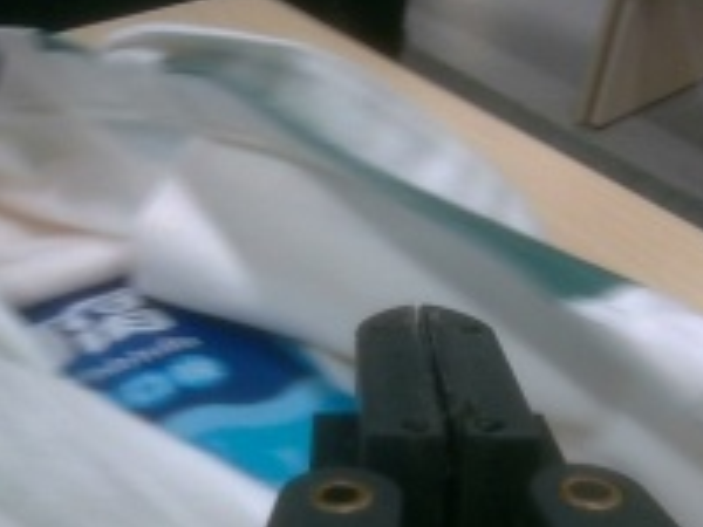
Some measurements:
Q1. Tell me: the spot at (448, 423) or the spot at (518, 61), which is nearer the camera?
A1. I'd say the spot at (448, 423).

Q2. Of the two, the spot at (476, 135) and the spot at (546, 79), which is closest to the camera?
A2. The spot at (476, 135) is in front.

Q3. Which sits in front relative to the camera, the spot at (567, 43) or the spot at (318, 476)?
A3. The spot at (318, 476) is closer to the camera.

